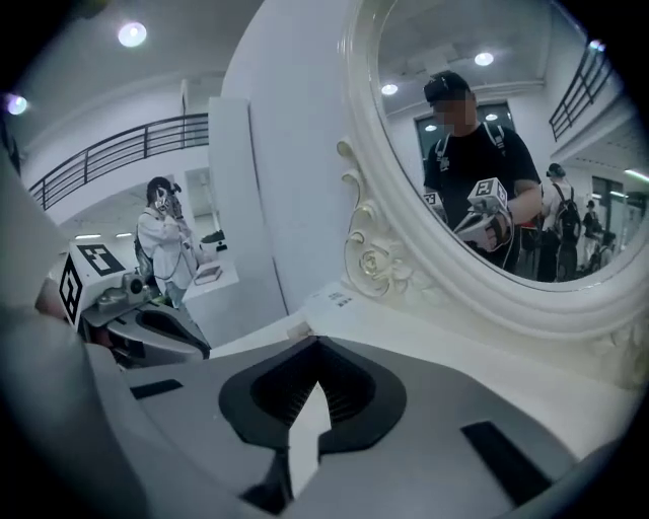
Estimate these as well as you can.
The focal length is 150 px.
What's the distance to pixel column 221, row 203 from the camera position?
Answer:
72.8 cm
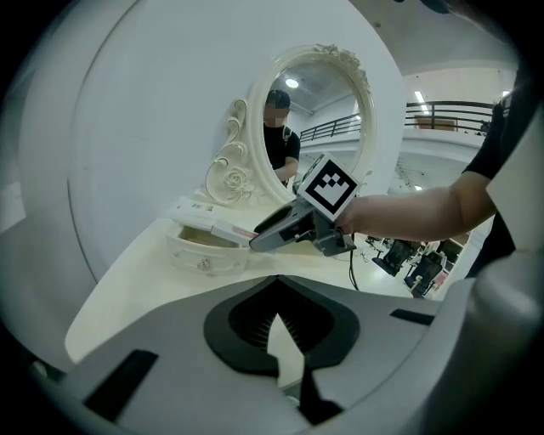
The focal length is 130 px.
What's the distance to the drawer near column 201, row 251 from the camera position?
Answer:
22.5 cm
